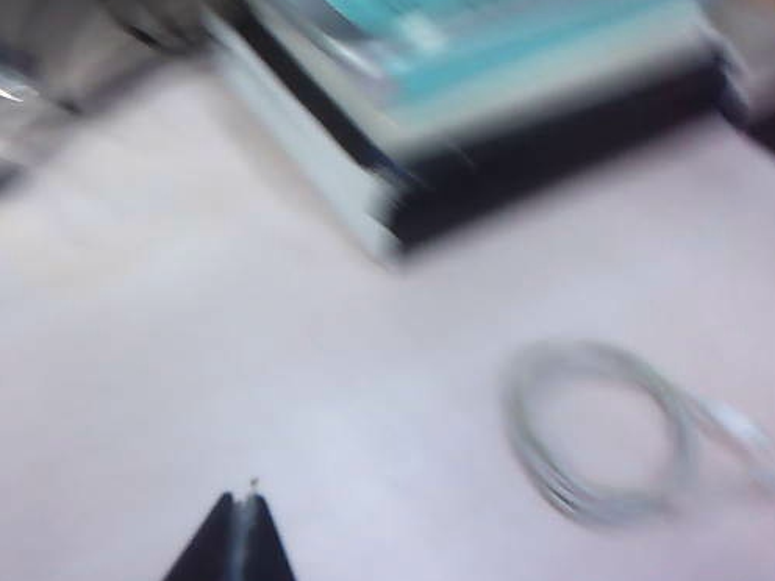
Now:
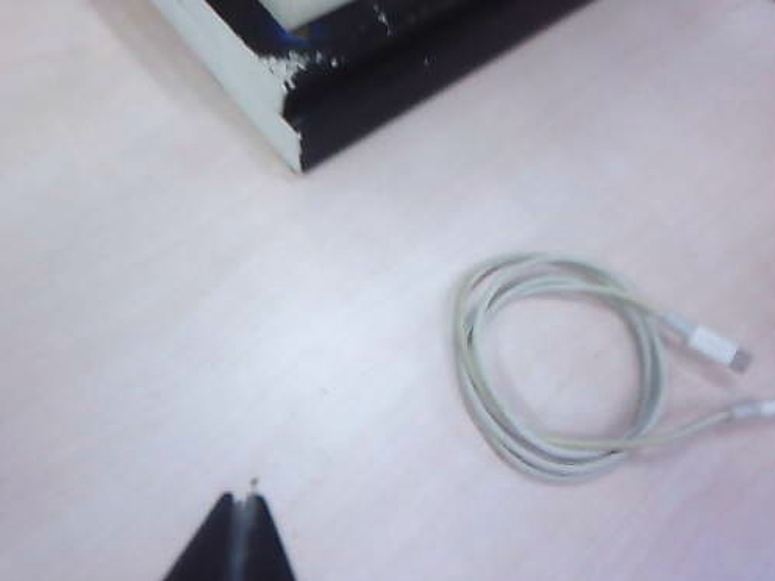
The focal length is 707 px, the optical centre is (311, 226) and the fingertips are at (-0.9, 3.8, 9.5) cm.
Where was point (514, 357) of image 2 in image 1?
[563, 421]
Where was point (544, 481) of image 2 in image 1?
[583, 522]
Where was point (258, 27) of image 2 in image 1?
[359, 146]
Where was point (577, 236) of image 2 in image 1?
[620, 335]
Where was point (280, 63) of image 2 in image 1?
[374, 171]
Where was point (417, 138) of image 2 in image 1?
[486, 250]
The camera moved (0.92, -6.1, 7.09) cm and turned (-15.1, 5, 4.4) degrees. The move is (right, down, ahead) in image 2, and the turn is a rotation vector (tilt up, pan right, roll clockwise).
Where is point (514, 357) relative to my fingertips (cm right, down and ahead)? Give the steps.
Match in image 1: (563, 421)
Lens distortion: small
With the camera's turn undone = (563, 421) rotated by (15.1, -5, -4.4) degrees = (495, 211)
Parallax in y = 211 - 357 = -146 px
Pixels from centre = 211 - 226 = -15 px
Depth = (focal length · move down - pixels from centre · move ahead) / parallax = (707 · (-6.1) - (-15) · 7.09) / (-146) = (-4312.7 - (-106.35)) / (-146) = -4206.35 / (-146) = 28.8 cm
Right of the camera = (x - centre x) · depth / focal length = (514 - 311) · 28.8 / 707 = 8.3 cm
Down from the camera = (y - centre y) · depth / focal length = (357 - 226) · 28.8 / 707 = 5.3 cm
From the fingertips = (right, down, depth) - fingertips = (8.3, 5.3, 28.8) - (-0.9, 3.8, 9.5) = (9.2, 1.5, 19.3) cm
Between the fingers? no
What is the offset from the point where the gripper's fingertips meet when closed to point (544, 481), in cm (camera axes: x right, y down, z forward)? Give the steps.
Match in image 1: (583, 522)
Lens distortion: small
With the camera's turn undone = (583, 522) rotated by (15.1, -5, -4.4) degrees = (512, 298)
Parallax in y = 298 - 481 = -183 px
Pixels from centre = 298 - 226 = 72 px
Depth = (focal length · move down - pixels from centre · move ahead) / parallax = (707 · (-6.1) - 72 · 7.09) / (-183) = (-4312.7 - 510.48) / (-183) = -4823.18 / (-183) = 26.4 cm
Right of the camera = (x - centre x) · depth / focal length = (544 - 311) · 26.4 / 707 = 8.7 cm
Down from the camera = (y - centre y) · depth / focal length = (481 - 226) · 26.4 / 707 = 9.5 cm
From the fingertips = (right, down, depth) - fingertips = (8.7, 9.5, 26.4) - (-0.9, 3.8, 9.5) = (9.6, 5.7, 16.9) cm
Between the fingers? no
